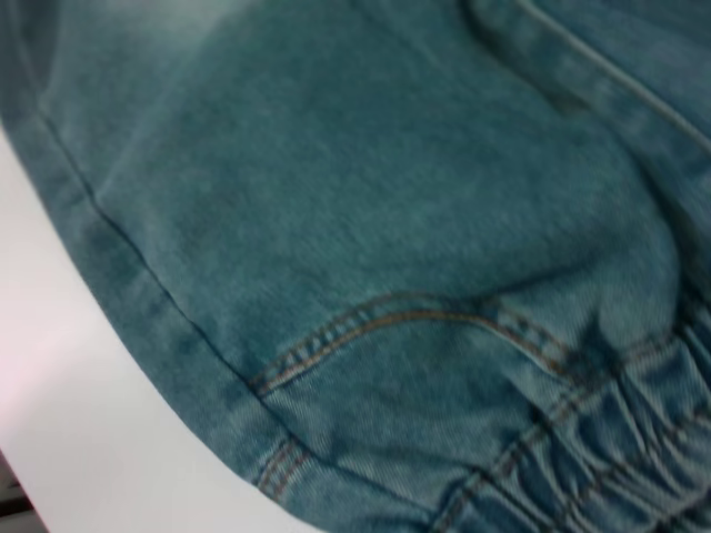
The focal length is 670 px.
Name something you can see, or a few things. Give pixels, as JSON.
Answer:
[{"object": "elastic band", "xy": [600, 468]}]

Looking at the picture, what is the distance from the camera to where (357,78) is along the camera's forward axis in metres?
0.26

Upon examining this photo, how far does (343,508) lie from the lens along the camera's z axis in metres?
0.23

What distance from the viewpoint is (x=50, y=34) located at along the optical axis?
317 mm

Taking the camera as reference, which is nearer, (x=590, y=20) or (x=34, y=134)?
(x=590, y=20)

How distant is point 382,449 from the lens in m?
0.23

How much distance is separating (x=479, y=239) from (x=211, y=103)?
0.12 m

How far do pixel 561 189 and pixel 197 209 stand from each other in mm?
141

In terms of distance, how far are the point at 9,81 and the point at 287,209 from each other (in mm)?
167

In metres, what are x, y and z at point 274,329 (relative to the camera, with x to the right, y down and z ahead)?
(-0.033, 0.023, 0.253)

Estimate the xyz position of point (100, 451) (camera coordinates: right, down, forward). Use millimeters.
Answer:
(-107, 75, 277)

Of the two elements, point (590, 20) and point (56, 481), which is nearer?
point (590, 20)

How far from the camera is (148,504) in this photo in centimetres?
26.5

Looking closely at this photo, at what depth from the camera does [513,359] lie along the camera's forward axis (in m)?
0.22

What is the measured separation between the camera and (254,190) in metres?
0.26

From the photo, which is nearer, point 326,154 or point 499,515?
point 499,515

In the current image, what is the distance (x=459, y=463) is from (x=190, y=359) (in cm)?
11.1

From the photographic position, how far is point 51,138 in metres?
0.31
